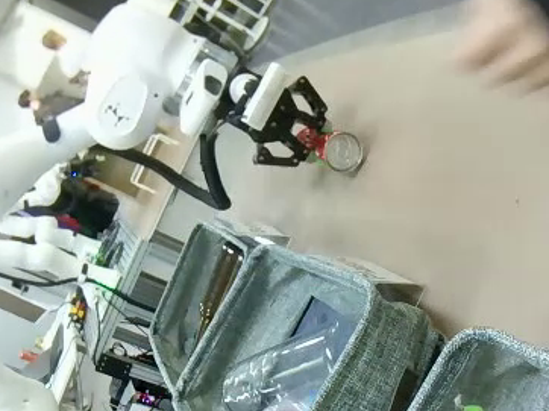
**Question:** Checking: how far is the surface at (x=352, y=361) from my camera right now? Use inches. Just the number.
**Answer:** 15.2

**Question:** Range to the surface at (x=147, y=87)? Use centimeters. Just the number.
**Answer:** 66.9

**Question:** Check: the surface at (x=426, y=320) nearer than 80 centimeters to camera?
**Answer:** Yes.

